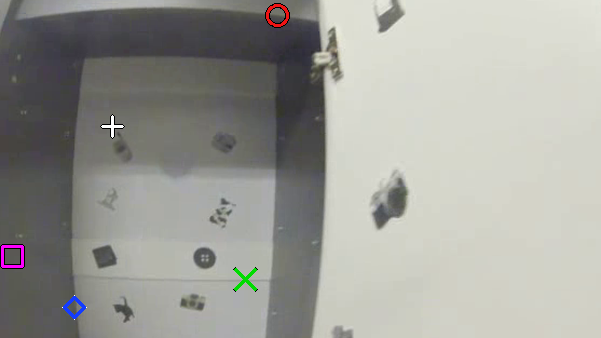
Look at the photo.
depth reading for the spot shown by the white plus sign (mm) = 572
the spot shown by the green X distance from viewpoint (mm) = 605
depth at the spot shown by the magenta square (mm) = 303
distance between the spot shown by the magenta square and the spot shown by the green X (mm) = 405
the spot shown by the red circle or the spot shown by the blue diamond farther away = spot shown by the blue diamond
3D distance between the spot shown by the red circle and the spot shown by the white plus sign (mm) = 374
